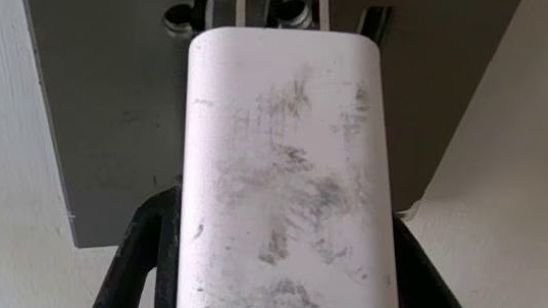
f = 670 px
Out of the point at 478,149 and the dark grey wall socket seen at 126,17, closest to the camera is the dark grey wall socket seen at 126,17.
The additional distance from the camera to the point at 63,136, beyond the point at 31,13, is 2.2 centimeters.
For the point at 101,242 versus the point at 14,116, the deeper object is the point at 101,242.
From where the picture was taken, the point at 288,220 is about 9.5 centimeters away.
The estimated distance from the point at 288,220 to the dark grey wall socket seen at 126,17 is 4.8 centimeters.
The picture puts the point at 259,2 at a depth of 11.9 centimeters.
